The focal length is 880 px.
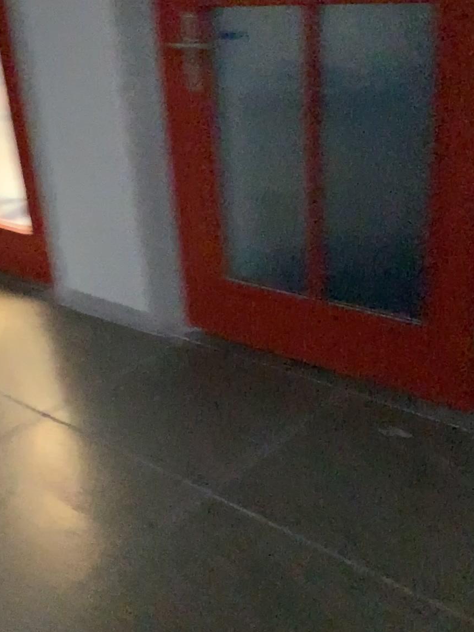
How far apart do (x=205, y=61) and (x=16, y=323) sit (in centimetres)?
127

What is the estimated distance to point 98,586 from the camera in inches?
77.3

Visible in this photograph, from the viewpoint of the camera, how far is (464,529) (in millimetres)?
2069

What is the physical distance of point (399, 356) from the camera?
2.60 metres

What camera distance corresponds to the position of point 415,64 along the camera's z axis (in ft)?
7.41

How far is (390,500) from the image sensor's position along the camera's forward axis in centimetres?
219

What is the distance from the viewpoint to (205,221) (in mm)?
2897

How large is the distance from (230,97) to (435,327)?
126 centimetres

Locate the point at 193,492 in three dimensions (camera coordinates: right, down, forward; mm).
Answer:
(-114, 461, 2276)

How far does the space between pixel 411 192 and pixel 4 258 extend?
1.98 m

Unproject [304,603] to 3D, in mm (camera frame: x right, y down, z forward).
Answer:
(145, 617, 1881)

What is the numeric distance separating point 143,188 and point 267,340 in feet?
2.16

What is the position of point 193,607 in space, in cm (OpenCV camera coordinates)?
(-9, 63, 189)

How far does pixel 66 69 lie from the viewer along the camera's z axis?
9.81 feet

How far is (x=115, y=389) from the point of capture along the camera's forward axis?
2807 millimetres

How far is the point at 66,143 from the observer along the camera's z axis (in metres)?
3.14
